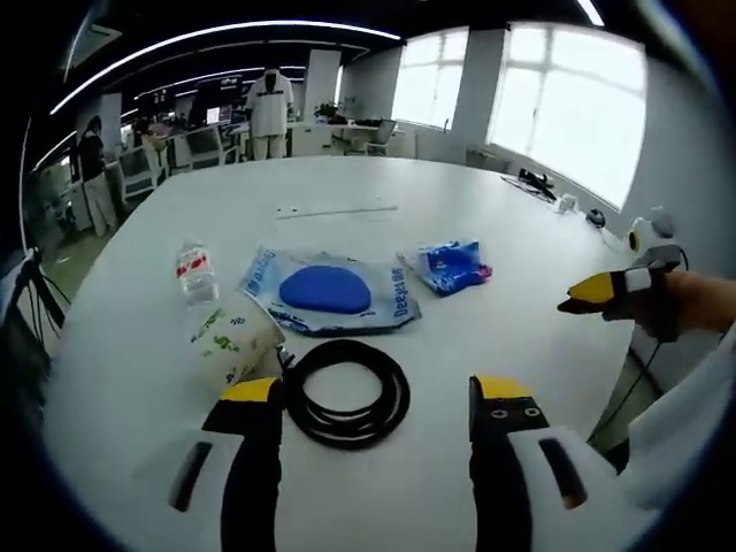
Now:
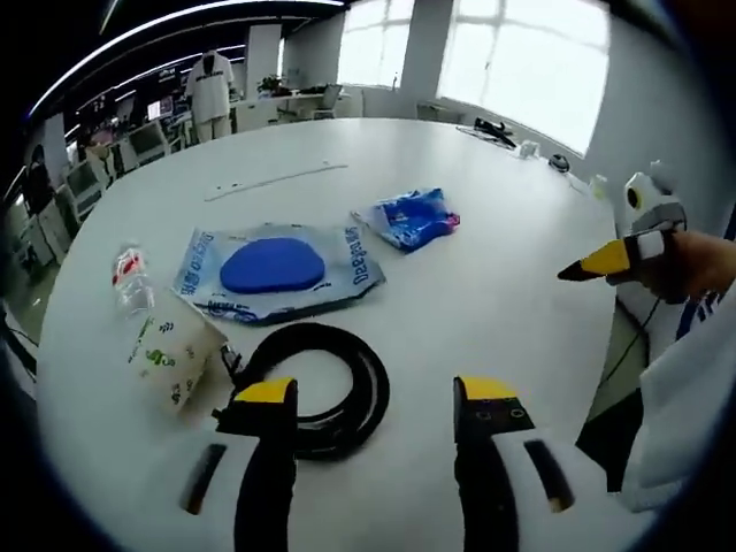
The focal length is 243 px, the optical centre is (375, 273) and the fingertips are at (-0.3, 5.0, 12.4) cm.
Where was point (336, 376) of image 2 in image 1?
[367, 385]
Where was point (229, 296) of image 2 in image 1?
[286, 307]
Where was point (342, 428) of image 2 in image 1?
[368, 424]
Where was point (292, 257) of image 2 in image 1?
[344, 284]
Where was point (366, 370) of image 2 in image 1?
[393, 384]
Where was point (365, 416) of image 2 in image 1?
[387, 418]
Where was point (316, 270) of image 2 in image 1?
[364, 300]
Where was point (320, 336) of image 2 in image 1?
[360, 352]
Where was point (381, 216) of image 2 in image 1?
[424, 262]
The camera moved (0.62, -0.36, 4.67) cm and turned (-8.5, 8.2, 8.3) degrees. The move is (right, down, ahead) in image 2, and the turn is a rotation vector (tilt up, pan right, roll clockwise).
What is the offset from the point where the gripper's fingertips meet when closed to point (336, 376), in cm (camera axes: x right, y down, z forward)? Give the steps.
Same point in image 1: (367, 385)
Lens distortion: too large to triangulate
Depth by eye ≈ 17.2 cm
Right of the camera ≈ -3.0 cm
Down from the camera ≈ 7.9 cm
Offset = (right, down, depth) - fingertips = (-3.0, 7.9, 17.2) - (-0.3, 5.0, 12.4) = (-2.7, 2.9, 4.8) cm
Would the fingertips close on that exact spot? no
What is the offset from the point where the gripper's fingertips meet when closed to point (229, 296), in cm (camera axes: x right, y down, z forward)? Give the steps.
Same point in image 1: (286, 307)
Lens distortion: too large to triangulate
Depth by eye ≈ 20.1 cm
Right of the camera ≈ -13.9 cm
Down from the camera ≈ 2.2 cm
Offset = (right, down, depth) - fingertips = (-13.9, 2.2, 20.1) - (-0.3, 5.0, 12.4) = (-13.6, -2.8, 7.7) cm
Would the fingertips close on that exact spot? no
